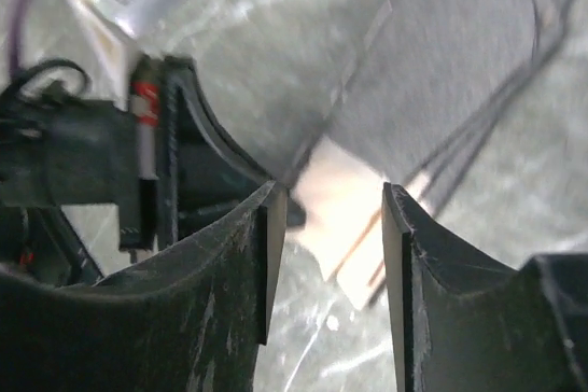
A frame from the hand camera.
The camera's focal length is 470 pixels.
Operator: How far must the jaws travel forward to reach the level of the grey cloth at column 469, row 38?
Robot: Approximately 13.3cm.
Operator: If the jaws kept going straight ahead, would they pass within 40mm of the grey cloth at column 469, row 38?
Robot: Nope.
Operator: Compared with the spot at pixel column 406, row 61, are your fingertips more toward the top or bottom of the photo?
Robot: Bottom.
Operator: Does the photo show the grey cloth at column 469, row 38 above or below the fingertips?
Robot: Above.
